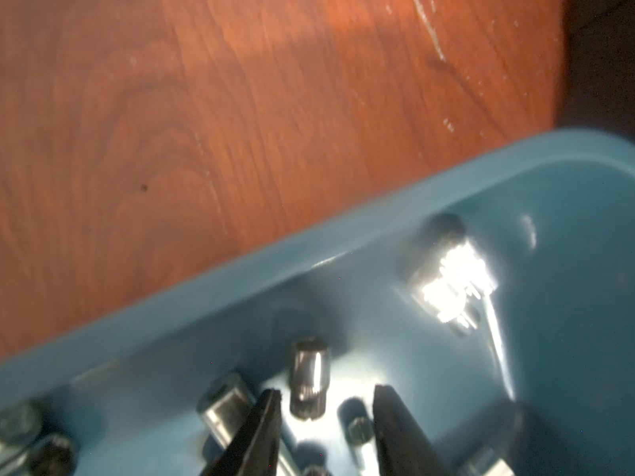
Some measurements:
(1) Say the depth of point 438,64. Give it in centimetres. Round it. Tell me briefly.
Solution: Point 438,64 has a depth from the camera of 11cm.
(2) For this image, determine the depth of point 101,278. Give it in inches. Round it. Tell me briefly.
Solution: The camera sees point 101,278 at a depth of 4in.
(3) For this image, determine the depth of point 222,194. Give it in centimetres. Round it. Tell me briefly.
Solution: Point 222,194 is at a depth of 10cm.
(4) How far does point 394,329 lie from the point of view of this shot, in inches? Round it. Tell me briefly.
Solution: Point 394,329 sits 5in from the camera.
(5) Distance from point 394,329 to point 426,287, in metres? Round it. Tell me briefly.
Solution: Measured in 3D, the distance from point 426,287 to point 394,329 is 0.02m.
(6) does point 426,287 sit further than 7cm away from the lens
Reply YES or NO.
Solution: YES
